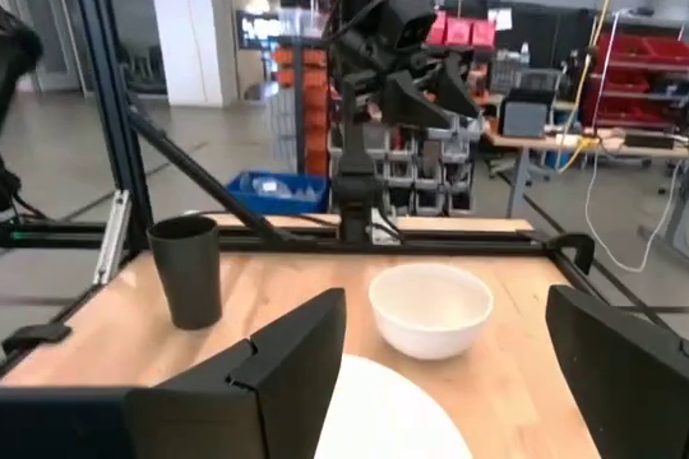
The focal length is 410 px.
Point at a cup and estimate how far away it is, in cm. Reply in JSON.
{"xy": [188, 267], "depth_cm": 47.3}
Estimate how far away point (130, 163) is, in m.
0.64
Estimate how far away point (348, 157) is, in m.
0.69
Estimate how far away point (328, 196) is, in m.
2.59
